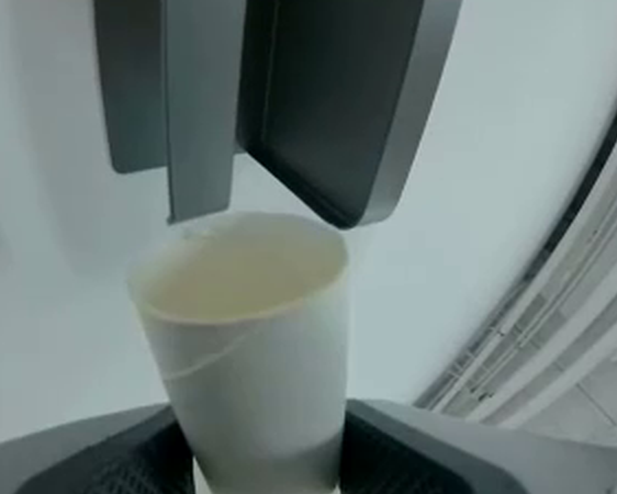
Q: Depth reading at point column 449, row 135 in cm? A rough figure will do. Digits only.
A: 35
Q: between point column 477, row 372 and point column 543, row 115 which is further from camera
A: point column 477, row 372
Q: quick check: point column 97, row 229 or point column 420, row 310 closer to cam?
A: point column 97, row 229
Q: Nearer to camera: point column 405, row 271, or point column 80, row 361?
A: point column 80, row 361
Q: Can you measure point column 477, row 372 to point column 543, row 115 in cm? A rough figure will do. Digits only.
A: 185
